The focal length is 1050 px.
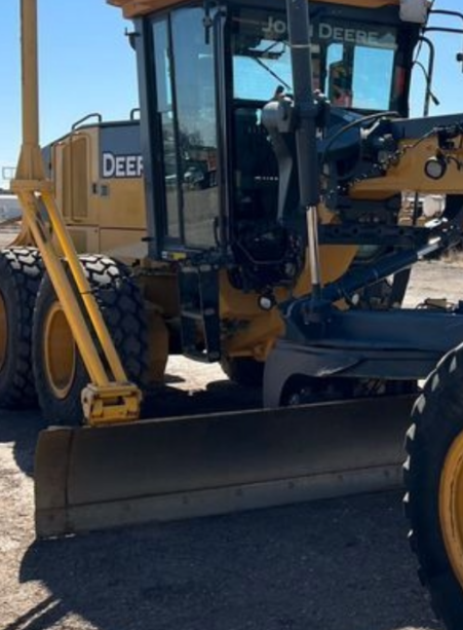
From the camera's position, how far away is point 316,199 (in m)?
4.99

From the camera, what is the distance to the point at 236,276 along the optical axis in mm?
6466

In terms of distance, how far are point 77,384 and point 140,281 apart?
3.85 ft

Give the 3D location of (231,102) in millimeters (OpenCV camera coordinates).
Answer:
(0, -1251, 6158)

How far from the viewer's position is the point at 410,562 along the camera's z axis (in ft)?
15.3

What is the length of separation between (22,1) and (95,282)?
1719 mm

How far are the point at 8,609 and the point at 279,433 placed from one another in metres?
1.51

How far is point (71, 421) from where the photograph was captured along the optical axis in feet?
21.6

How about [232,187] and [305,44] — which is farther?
[232,187]

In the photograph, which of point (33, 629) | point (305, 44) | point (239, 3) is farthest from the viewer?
point (239, 3)

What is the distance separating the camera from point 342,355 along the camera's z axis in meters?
5.07

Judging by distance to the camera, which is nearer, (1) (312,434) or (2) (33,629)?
(2) (33,629)

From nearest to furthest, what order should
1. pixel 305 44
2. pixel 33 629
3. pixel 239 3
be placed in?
pixel 33 629, pixel 305 44, pixel 239 3

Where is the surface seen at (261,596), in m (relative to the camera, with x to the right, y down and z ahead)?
(0.12, 1.13, 4.26)

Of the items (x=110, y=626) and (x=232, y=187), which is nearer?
(x=110, y=626)

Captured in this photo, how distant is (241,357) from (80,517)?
10.0 feet

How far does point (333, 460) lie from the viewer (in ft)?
17.0

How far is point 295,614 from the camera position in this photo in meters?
4.08

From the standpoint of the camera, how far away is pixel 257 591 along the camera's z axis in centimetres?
432

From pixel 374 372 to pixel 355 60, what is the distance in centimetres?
249

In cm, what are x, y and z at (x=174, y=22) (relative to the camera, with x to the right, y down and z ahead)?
(-36, -182, 648)

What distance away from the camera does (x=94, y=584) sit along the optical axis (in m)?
4.42

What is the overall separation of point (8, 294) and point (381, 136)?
3.61 meters
